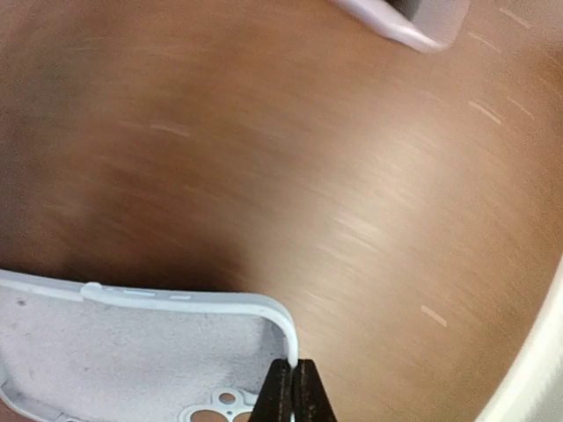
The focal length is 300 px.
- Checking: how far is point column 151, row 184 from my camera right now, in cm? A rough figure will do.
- I'd estimate 11 centimeters.
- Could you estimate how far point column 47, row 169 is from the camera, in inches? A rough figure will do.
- Close to 4 inches.
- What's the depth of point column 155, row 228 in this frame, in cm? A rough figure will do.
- Roughly 11 centimeters from the viewpoint.
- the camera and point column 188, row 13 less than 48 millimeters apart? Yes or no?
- No.
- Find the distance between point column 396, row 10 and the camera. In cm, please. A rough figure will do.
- Close to 11 centimeters.
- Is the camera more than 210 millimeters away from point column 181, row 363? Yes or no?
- No.
